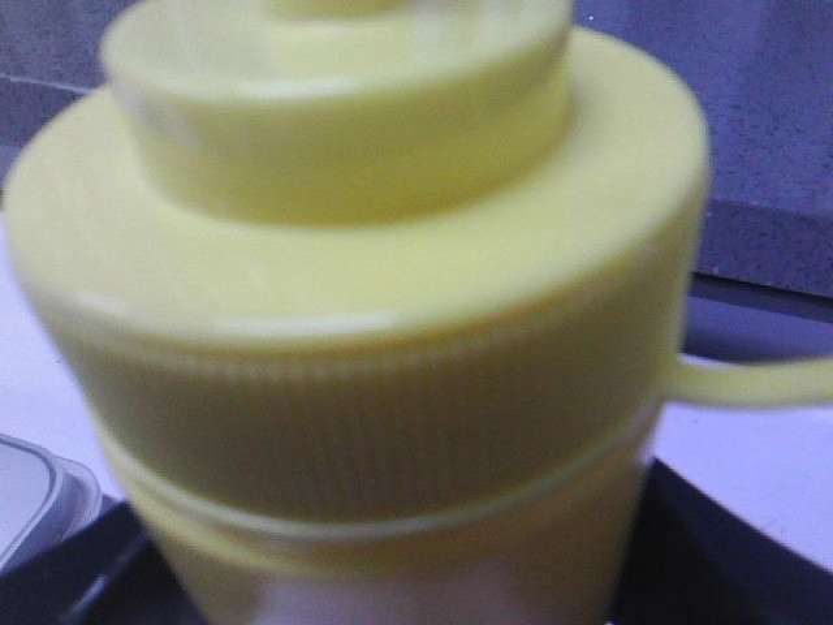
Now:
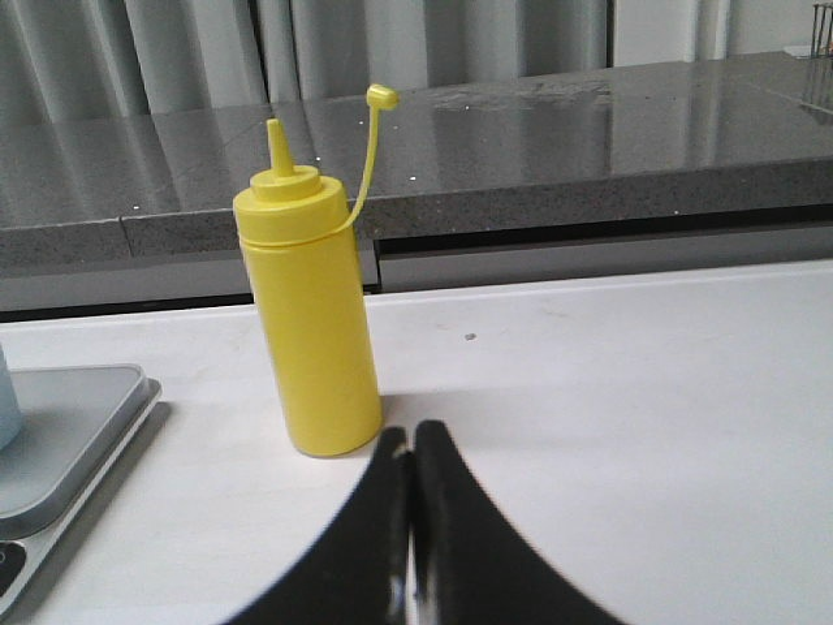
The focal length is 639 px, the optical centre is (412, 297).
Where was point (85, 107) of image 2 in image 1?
out of view
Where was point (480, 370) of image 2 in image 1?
out of view
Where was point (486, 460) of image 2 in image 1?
out of view
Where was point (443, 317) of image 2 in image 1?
hidden
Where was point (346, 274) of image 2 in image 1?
out of view
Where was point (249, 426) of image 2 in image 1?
out of view
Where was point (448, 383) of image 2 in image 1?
out of view
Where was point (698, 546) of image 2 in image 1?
out of view
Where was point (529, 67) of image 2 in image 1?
out of view
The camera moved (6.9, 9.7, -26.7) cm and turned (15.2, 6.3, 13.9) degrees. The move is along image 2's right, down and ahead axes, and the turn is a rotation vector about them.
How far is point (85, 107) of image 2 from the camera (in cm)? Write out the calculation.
Match in image 1: out of view, so can't triangulate
Estimated depth ≈ 118.7 cm
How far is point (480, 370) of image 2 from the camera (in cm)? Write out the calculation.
Match in image 1: out of view, so can't triangulate
Estimated depth ≈ 47.2 cm
